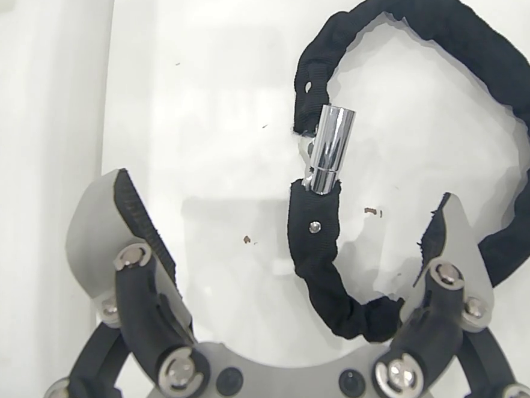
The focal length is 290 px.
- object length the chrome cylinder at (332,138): 4.8 cm
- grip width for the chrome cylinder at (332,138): 2.0 cm
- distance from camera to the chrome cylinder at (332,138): 15.4 cm
